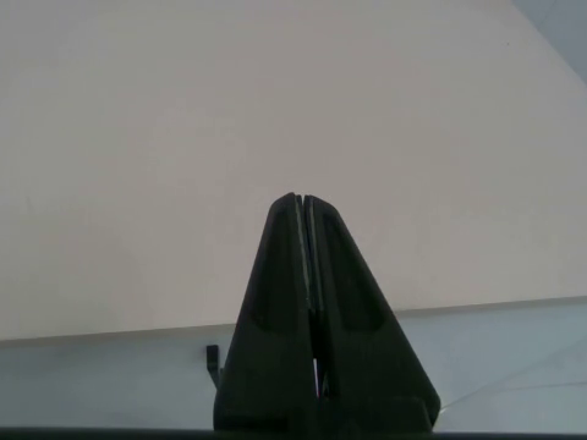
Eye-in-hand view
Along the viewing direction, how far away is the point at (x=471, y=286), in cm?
32.6 centimetres
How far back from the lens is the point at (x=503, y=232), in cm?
35.7 centimetres
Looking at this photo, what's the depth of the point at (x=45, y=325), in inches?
11.4 inches
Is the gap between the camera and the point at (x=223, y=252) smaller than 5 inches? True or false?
false
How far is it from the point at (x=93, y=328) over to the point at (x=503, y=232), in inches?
13.5 inches
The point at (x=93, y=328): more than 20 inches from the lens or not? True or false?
false
